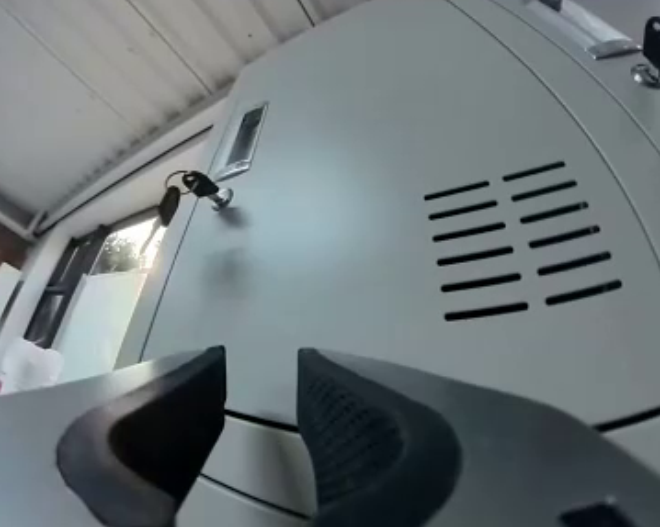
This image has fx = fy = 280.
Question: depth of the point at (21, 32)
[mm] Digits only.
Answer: 660

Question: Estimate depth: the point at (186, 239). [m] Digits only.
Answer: 0.196

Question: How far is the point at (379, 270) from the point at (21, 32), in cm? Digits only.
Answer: 245.8

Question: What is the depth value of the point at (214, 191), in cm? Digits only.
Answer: 18.5

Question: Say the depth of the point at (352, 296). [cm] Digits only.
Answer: 12.6

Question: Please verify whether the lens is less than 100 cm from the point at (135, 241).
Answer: No

